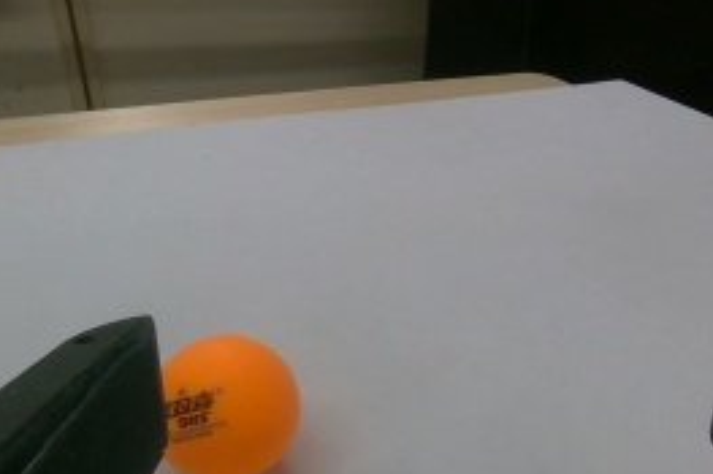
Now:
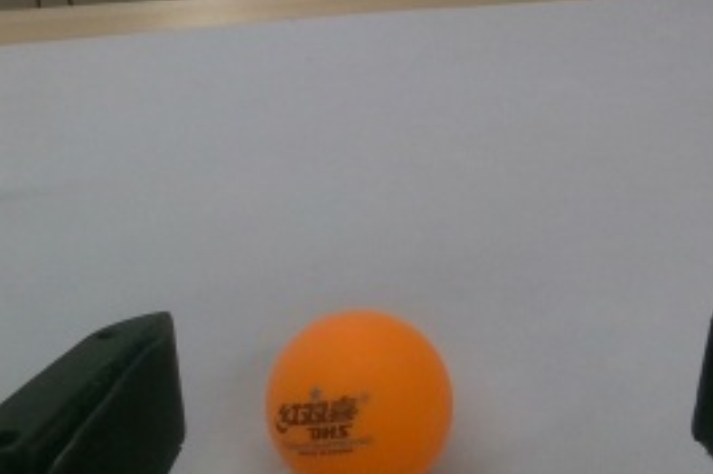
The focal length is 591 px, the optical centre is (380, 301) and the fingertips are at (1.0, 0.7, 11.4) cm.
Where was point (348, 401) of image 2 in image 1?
[206, 394]
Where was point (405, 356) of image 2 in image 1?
[256, 363]
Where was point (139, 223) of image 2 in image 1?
[47, 292]
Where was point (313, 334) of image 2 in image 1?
[184, 352]
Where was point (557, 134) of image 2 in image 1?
[415, 206]
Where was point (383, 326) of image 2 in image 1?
[240, 342]
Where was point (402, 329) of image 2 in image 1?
[258, 346]
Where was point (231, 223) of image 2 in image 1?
[131, 287]
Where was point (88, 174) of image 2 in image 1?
[2, 256]
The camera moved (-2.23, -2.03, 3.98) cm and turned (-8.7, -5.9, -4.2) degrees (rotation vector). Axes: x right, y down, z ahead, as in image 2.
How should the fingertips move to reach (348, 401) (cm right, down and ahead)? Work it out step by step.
Match in image 1: (206, 394)
Lens distortion: small
Corrected for the turn = (206, 394) rotated by (8.7, 5.9, 4.2) degrees = (269, 292)
Parallax in y = 292 - 401 = -109 px
Pixels from centre = 292 - 301 = -9 px
Depth = (focal length × move down - pixels from centre × move ahead) / parallax = (591 × (-2.03) - (-9) × 3.98) / (-109) = (-1199.73 - (-35.82)) / (-109) = -1163.91 / (-109) = 10.7 cm
Right of the camera = (x - centre x) × depth / focal length = (348 - 380) × 10.7 / 591 = -0.6 cm
Down from the camera = (y - centre y) × depth / focal length = (401 - 301) × 10.7 / 591 = 1.8 cm
From the fingertips = (right, down, depth) - fingertips = (-0.6, 1.8, 10.7) - (1.0, 0.7, 11.4) = (-1.6, 1.1, -0.7) cm
If I closed now, would that point be between the fingertips? yes
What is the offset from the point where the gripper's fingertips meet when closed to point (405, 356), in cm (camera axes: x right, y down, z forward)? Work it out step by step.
Match in image 1: (256, 363)
Lens distortion: small
Corrected for the turn = (256, 363) rotated by (8.7, 5.9, 4.2) degrees = (318, 266)
Parallax in y = 266 - 356 = -90 px
Pixels from centre = 266 - 301 = -35 px
Depth = (focal length × move down - pixels from centre × move ahead) / parallax = (591 × (-2.03) - (-35) × 3.98) / (-90) = (-1199.73 - (-139.3)) / (-90) = -1060.43 / (-90) = 11.8 cm
Right of the camera = (x - centre x) × depth / focal length = (405 - 380) × 11.8 / 591 = 0.5 cm
Down from the camera = (y - centre y) × depth / focal length = (356 - 301) × 11.8 / 591 = 1.1 cm
From the fingertips = (right, down, depth) - fingertips = (0.5, 1.1, 11.8) - (1.0, 0.7, 11.4) = (-0.5, 0.4, 0.4) cm
If I closed now, would that point be between the fingertips? yes
